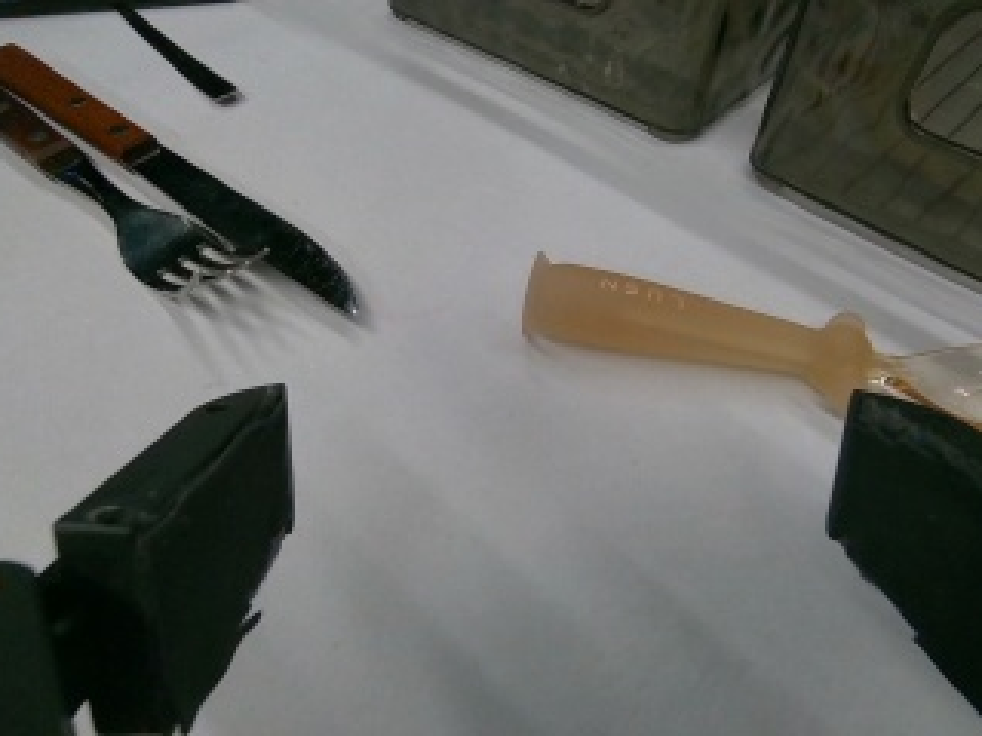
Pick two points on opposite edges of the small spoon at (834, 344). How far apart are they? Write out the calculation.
Physical size ≈ 2.1 cm
Edges: (826, 401), (840, 313)
Size in the image = √((840 - 826)² + (401 - 313)²) = 89 px
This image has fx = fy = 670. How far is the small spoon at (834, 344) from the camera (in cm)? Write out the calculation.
Depth = focal length × physical size / size in the image = 670 × 2.1 / 89 = 15.8 cm
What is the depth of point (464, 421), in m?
0.150
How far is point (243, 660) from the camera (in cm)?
12.0
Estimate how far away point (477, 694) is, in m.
0.115
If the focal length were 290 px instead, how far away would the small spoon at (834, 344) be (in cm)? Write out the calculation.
Depth = focal length × physical size / size in the image = 290 × 2.1 / 89 = 6.8 cm
